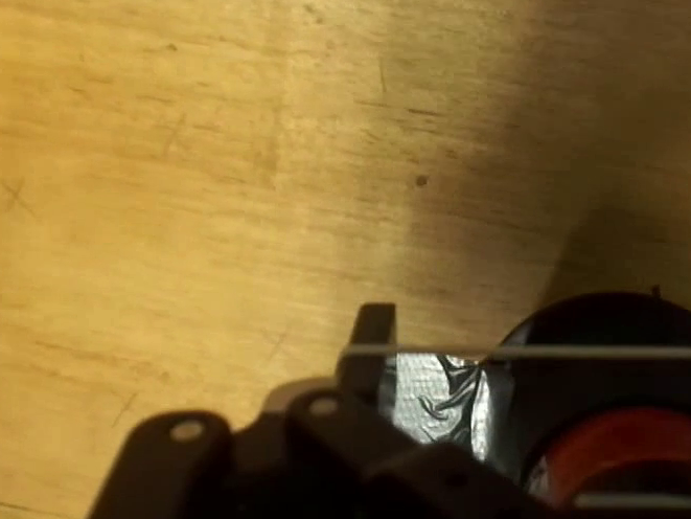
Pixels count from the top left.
How much distance separates the camera from point x=275, y=188 (centimetres)? Answer in a sentence.
=> Along the camera's viewing axis, point x=275, y=188 is 28.1 cm out.
How much distance separates the camera from point x=116, y=152 (centimetres)? Answer in a sentence.
=> Along the camera's viewing axis, point x=116, y=152 is 29.0 cm out.
How much distance separates the camera from point x=373, y=468 (centimetres)? Answer in a sentence.
=> Along the camera's viewing axis, point x=373, y=468 is 9.6 cm out.
How much distance separates the camera from point x=501, y=408 (centimetres)? Answer in a sentence.
=> Along the camera's viewing axis, point x=501, y=408 is 27.7 cm out.
How much distance separates the camera from point x=414, y=7 (centimetres)? Answer in a sentence.
=> Along the camera's viewing axis, point x=414, y=7 is 25.5 cm out.
How much distance separates the camera from point x=238, y=277 (centimetres)? Answer in a sentence.
=> Along the camera's viewing axis, point x=238, y=277 is 29.3 cm out.
